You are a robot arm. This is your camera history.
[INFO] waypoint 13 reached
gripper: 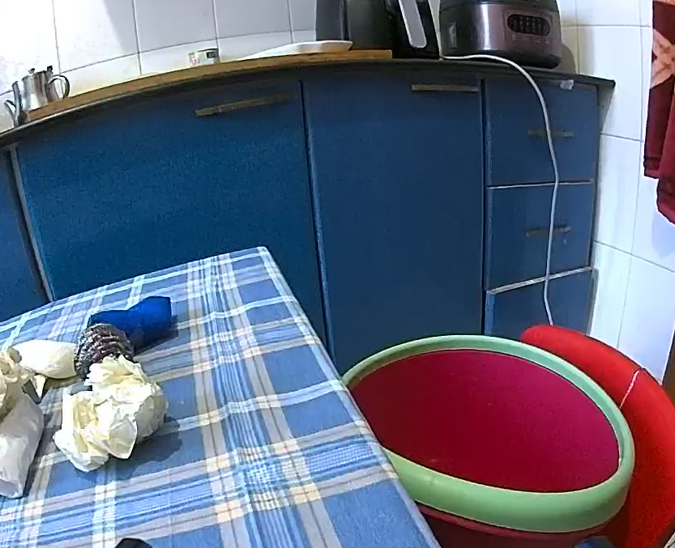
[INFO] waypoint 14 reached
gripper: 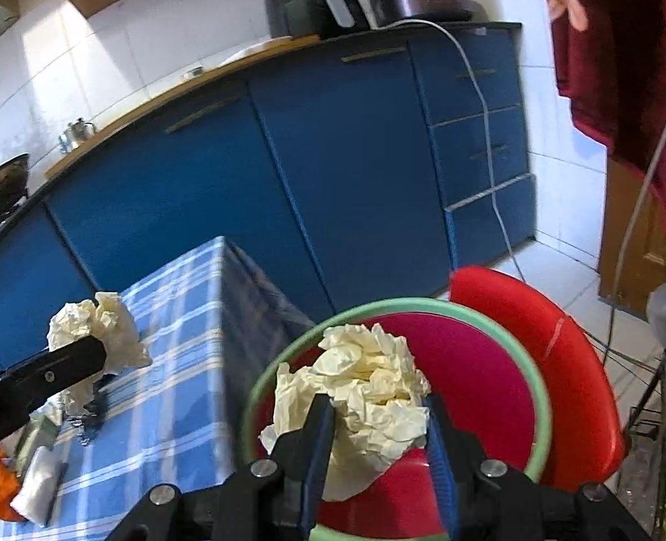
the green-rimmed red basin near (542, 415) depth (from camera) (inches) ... 7.8
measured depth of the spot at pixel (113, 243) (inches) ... 23.8
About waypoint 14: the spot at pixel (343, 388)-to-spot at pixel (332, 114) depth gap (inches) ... 22.6
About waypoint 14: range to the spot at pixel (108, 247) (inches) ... 23.7
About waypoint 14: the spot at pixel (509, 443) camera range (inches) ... 10.4
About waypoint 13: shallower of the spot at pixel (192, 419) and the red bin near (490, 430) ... spot at pixel (192, 419)
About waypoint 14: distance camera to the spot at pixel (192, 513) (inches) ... 2.4
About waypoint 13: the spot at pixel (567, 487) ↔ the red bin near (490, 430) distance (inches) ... 4.0
